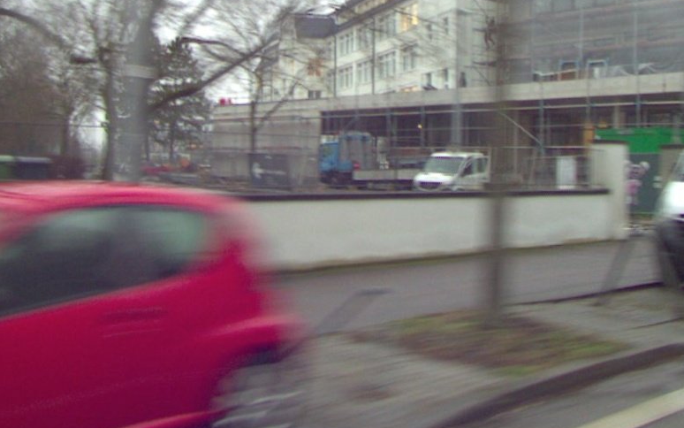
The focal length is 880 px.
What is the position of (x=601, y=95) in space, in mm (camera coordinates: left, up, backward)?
(-14535, 6547, -51111)

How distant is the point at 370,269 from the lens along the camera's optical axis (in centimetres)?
1196

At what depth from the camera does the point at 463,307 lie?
8.92 meters

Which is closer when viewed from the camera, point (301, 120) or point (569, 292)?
point (569, 292)

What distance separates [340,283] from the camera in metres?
11.6

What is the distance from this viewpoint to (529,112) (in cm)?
5417

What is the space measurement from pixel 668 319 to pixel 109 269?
675 centimetres

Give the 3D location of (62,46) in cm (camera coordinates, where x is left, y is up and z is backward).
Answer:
(618, 355, -1866)

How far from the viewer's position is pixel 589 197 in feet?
55.1

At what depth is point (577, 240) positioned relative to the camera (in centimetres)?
1655

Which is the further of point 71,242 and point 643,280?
point 643,280

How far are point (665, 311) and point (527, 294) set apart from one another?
1433 millimetres

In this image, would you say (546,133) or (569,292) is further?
(546,133)

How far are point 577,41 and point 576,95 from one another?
396cm

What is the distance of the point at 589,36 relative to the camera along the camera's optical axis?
4961 centimetres

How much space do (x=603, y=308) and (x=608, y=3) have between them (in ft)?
146

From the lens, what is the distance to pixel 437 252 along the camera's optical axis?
13581 millimetres

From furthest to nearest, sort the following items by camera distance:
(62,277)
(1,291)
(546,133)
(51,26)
(546,133) → (51,26) → (1,291) → (62,277)

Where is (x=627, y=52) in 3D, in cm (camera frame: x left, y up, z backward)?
(-1509, 833, -4814)

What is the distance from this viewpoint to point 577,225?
16.5 meters

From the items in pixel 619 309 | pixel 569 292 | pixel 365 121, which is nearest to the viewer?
pixel 619 309

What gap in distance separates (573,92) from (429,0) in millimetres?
25324

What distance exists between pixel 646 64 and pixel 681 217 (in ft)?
126
